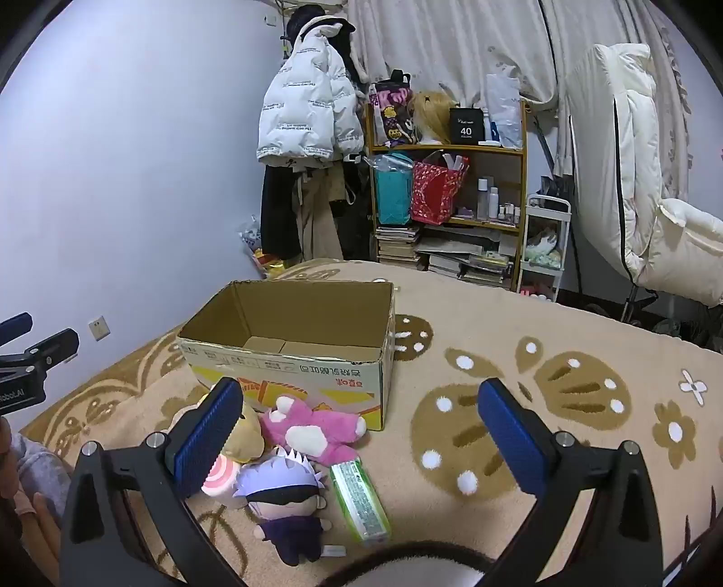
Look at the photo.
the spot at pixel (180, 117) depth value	87 cm
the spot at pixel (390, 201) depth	117 cm
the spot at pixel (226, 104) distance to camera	103 cm
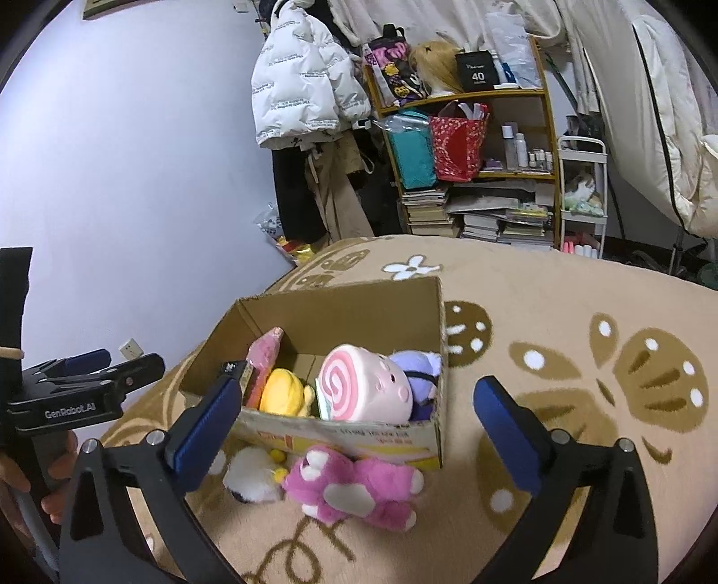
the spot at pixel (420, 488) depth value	17 cm
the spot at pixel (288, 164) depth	106 cm
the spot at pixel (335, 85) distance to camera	80 cm
